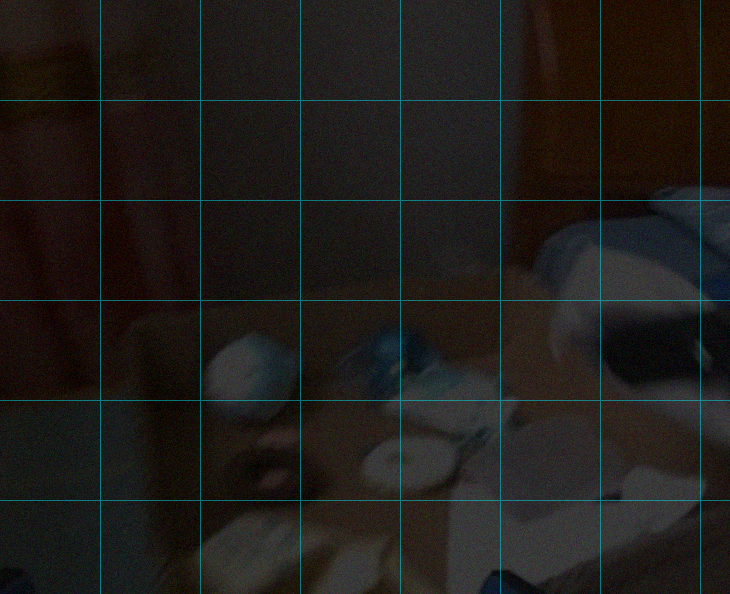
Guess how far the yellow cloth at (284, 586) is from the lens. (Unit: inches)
about 9.7 inches
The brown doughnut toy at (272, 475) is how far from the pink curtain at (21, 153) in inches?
about 17.5 inches
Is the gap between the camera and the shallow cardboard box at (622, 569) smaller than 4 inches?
no
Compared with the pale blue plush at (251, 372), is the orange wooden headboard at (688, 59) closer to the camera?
no
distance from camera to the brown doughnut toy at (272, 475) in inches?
about 13.6 inches
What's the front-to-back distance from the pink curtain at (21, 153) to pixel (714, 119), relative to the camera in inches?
about 23.3 inches
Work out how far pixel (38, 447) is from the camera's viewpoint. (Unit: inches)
about 15.0 inches
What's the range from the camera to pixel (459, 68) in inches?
about 46.5 inches
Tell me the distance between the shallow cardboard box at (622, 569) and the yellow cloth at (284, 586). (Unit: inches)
about 5.0 inches
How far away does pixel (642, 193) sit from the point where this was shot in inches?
about 46.4 inches
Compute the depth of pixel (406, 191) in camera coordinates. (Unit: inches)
about 48.8 inches
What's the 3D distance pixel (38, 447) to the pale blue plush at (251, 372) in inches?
about 5.6 inches
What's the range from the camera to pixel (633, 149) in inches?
about 45.0 inches
